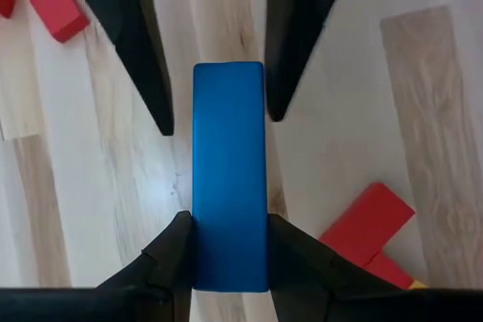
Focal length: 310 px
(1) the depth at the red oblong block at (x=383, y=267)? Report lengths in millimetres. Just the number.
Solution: 204
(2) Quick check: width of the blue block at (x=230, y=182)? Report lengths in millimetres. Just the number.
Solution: 23
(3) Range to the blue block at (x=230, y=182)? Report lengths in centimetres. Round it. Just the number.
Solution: 10
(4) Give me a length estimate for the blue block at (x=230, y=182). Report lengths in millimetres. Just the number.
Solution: 74
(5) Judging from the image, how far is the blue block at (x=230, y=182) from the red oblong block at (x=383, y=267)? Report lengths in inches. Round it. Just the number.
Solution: 6
